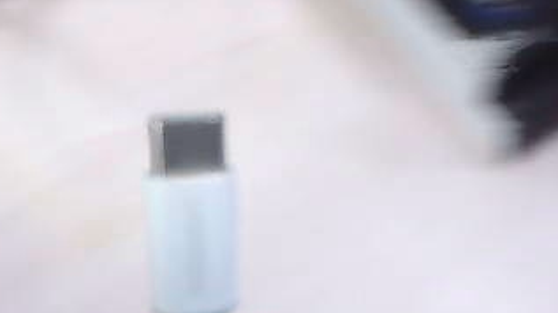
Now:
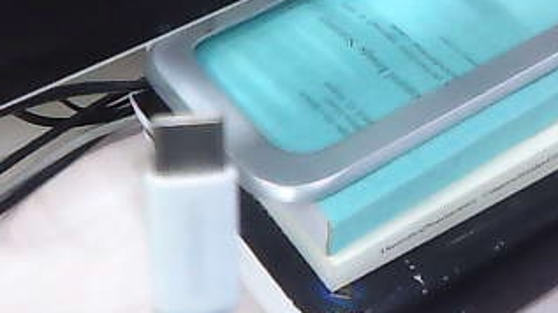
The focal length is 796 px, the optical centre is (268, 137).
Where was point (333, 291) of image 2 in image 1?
[503, 2]
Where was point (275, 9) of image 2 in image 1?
out of view
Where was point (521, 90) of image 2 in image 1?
out of view
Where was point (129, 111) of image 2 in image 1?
out of view
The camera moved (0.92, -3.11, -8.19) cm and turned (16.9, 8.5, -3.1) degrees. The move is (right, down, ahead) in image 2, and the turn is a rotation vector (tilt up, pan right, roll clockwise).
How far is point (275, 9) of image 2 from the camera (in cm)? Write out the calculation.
Match in image 1: out of view, so can't triangulate
Estimated depth ≈ 44.7 cm
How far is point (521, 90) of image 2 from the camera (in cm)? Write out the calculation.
Match in image 1: out of view, so can't triangulate
Estimated depth ≈ 39.5 cm
